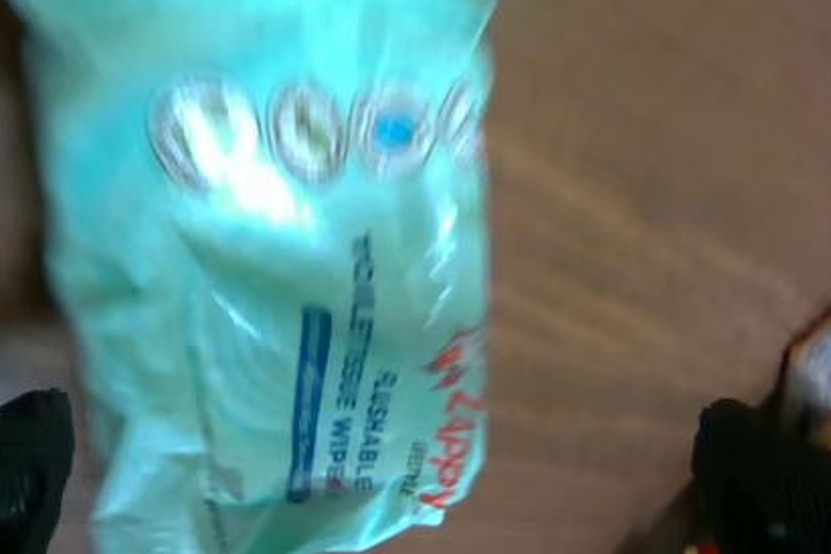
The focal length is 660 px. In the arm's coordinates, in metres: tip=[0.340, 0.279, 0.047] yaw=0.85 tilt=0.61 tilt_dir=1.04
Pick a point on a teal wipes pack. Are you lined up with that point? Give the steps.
Teal wipes pack: pixel (267, 233)
Going straight down, the gripper lands at: (238, 287)
Offset right in the picture ≈ -0.005 m (measured in the arm's xy plane; from this camera angle, the point appears right of the landing spot)
Offset up in the picture ≈ 0.022 m
Picture right, in the arm's axes = (cos(yaw), sin(yaw)) = (cos(0.85), sin(0.85)) = (0.660, 0.751)
Picture up, in the arm's axes = (-sin(yaw), cos(yaw)) = (-0.751, 0.660)
Move = offset right × picture right + offset up × picture up = -0.005 × (0.660, 0.751) + 0.022 × (-0.751, 0.660) = (-0.020, 0.011) m
Goal = tip + move = (0.340, 0.279) + (-0.020, 0.011) = (0.320, 0.290) m
Length of the move = √((-0.020)² + 0.011²) = 0.023 m
Lined up (within 0.02 m)? 0.023 ≥ 0.02, so no
